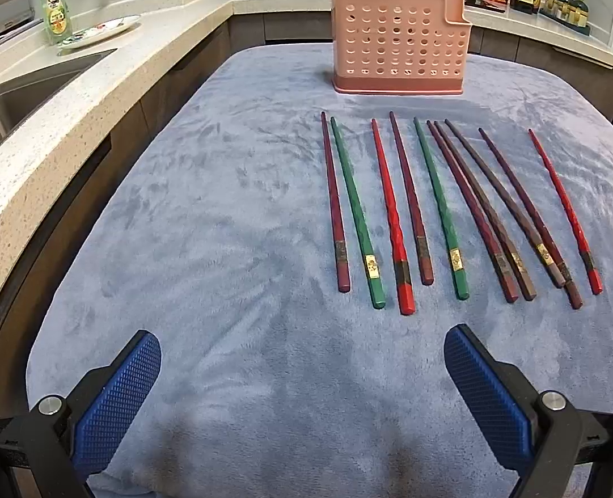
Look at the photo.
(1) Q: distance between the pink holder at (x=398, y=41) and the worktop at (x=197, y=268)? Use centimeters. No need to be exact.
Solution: around 35 centimeters
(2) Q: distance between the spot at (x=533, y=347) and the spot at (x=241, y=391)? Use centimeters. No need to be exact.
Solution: around 18 centimeters
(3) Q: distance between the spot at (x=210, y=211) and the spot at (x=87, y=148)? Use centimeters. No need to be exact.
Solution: around 16 centimeters
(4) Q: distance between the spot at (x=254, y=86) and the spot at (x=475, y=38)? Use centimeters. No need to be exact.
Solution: around 69 centimeters
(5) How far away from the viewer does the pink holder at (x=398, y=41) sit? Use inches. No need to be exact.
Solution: around 14 inches
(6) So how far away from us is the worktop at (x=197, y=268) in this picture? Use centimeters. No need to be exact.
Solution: around 24 centimeters
